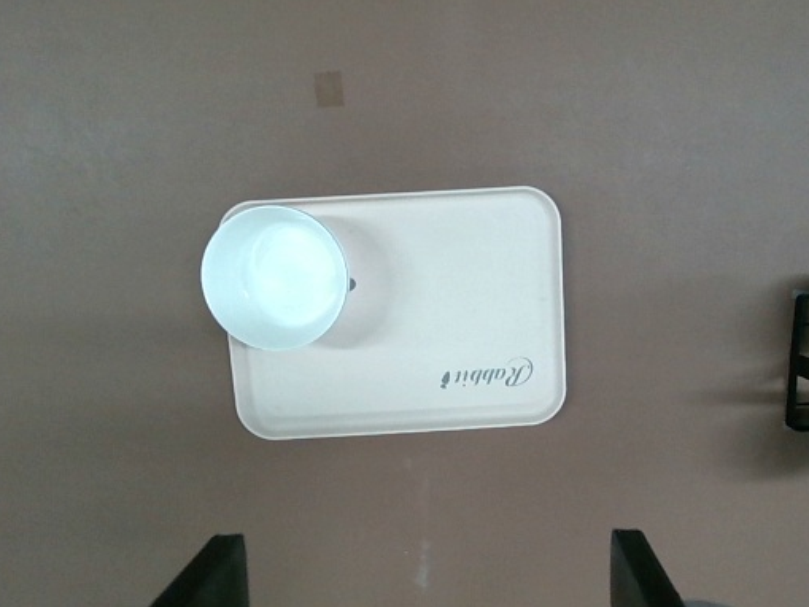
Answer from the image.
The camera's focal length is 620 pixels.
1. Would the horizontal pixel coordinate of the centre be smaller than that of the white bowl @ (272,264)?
no
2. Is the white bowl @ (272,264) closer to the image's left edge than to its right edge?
yes
